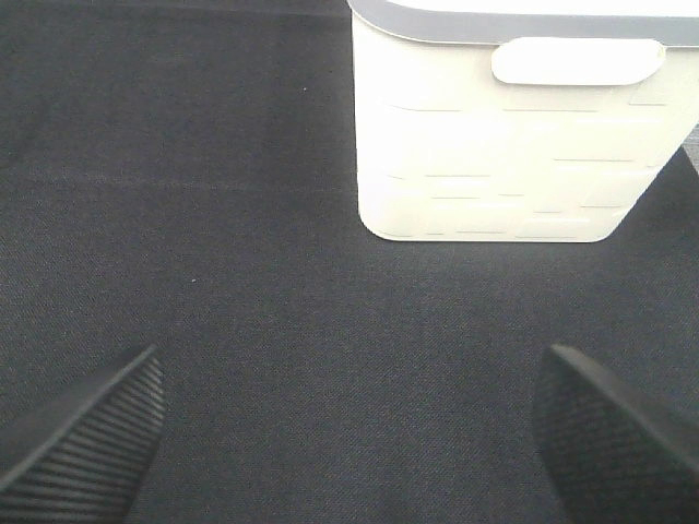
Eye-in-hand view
which is nearer, the spot at column 7, row 157 or the white bin seen at column 492, row 163
Use a full sentence.

Of the spot at column 7, row 157 and the white bin seen at column 492, row 163, the shallower in depth is the white bin seen at column 492, row 163.

How far away does the spot at column 573, row 472 sit from the point where this was shot? Use a full sentence.

The camera's distance to the spot at column 573, row 472 comes out to 9.8 cm.

Find the distance between the spot at column 335, row 441 and the white bin seen at column 492, row 163. Use a full sentence.

Measured in 3D, the distance from the spot at column 335, row 441 to the white bin seen at column 492, row 163 is 20.7 cm.

Determine whether the spot at column 434, row 163 is located at a distance greater than 20 cm from the camera. Return a boolean.

true

whats closer to the camera the spot at column 534, row 298 or the spot at column 351, row 427
Use a full sentence.

In this photo, of the spot at column 534, row 298 and the spot at column 351, row 427, the one closer to the camera is the spot at column 351, row 427.

Need depth of the spot at column 335, row 441 from the camera. Use a full sentence.

The spot at column 335, row 441 appears at a camera distance of 34.7 cm.

